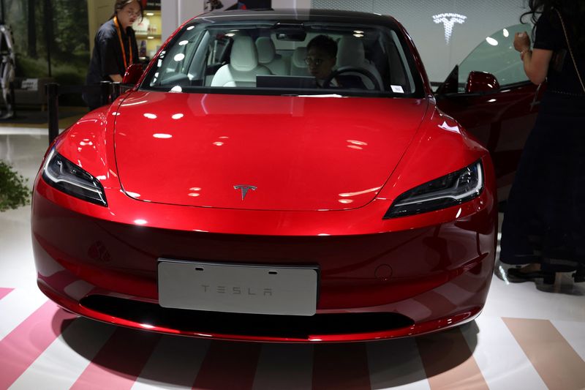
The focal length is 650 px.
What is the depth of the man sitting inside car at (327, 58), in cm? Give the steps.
Opposite edges: (318, 35), (354, 88)
True size ≈ 25.2 cm
Apparent size = √((354 - 318)² + (88 - 35)²) = 64 px
Distance = focal length × true size / apparent size = 650 × 25.2 / 64 = 255.9 cm
